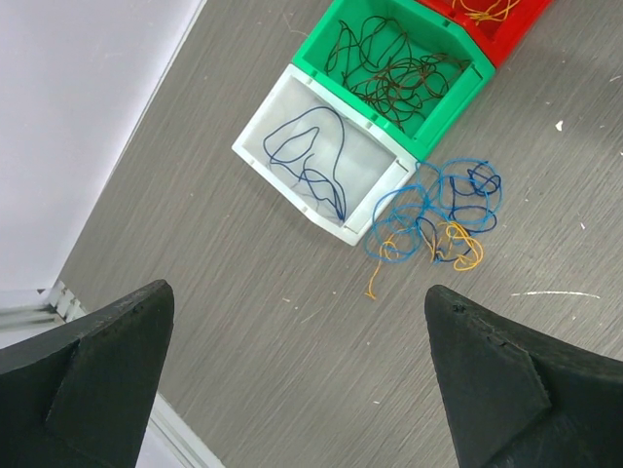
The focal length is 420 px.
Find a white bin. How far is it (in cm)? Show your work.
Location: (372, 170)
Edge pixels: (259, 108), (378, 200)
Apparent size = √((378 − 259)² + (200 − 108)²) = 150 px
Physical size ≈ 17.6 cm
Distance = focal length × physical size ÷ apparent size = 420 × 17.6 ÷ 150 = 49.3 cm
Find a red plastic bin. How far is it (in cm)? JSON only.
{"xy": [494, 34], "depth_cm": 42.3}
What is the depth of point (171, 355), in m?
0.62
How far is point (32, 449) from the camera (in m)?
0.07
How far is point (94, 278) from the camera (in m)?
0.69
